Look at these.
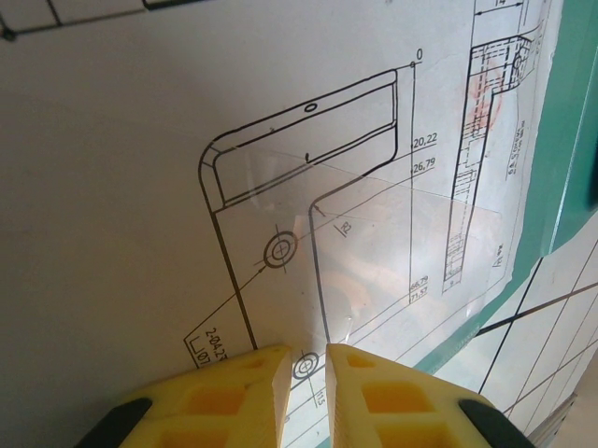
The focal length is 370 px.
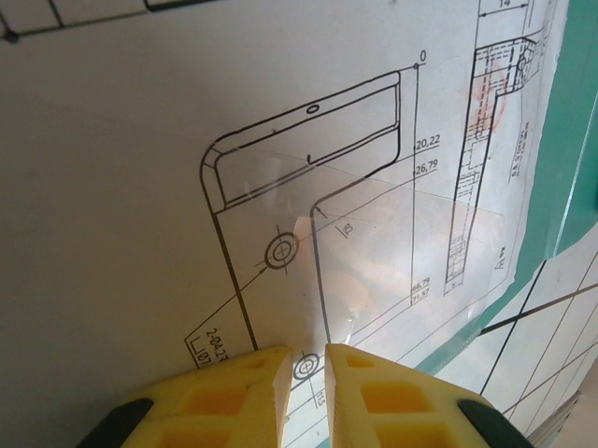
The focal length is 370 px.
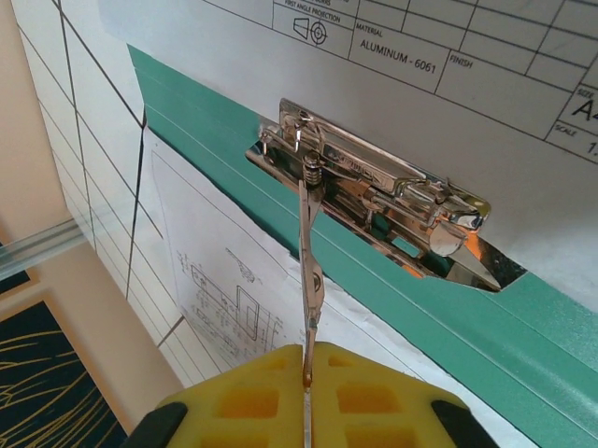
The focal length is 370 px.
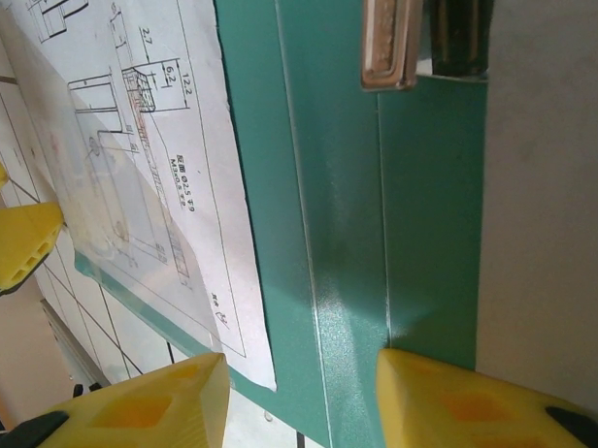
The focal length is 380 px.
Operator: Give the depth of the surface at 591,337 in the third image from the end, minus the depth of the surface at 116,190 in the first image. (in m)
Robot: 0.340 m.
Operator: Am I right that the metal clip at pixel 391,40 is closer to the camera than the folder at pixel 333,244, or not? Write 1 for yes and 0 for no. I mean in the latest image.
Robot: 1
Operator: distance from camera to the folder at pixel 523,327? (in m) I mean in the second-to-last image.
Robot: 0.098 m.
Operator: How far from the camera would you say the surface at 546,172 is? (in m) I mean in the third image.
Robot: 0.078 m.
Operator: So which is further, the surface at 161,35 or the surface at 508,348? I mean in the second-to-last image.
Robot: The surface at 161,35.
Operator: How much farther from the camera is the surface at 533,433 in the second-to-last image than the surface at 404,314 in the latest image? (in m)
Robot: 0.032 m.
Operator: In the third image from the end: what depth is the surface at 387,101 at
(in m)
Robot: 0.071 m.
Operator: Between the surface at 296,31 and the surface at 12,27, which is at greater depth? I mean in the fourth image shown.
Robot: The surface at 12,27.
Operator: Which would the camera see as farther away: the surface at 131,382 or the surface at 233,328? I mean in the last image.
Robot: The surface at 233,328.
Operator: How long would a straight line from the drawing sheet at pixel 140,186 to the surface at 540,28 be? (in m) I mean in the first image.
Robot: 0.107 m.
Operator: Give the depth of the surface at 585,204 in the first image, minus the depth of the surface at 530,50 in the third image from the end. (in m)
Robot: 0.092 m.
